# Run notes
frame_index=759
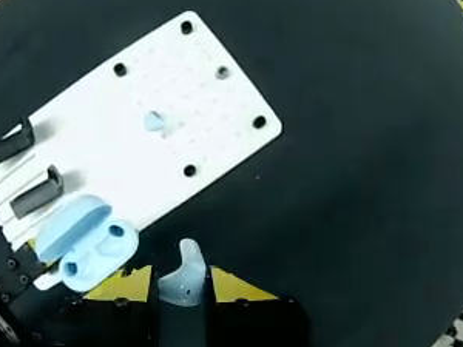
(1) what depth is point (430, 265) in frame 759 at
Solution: 34.1 centimetres
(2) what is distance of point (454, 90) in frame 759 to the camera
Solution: 35.8 centimetres
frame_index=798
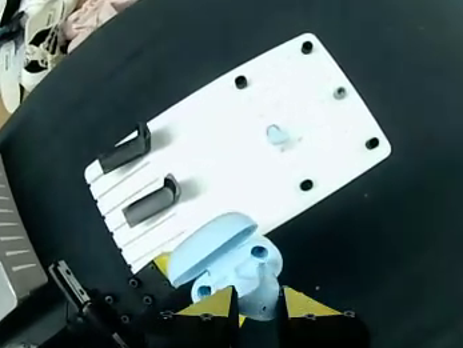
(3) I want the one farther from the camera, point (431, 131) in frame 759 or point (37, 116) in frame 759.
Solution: Point (431, 131) in frame 759
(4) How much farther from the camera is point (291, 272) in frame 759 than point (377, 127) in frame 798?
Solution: 6.0 centimetres
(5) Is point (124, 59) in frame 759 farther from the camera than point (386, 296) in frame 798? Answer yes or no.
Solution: Yes
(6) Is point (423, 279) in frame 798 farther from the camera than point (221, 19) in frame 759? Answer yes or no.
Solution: No
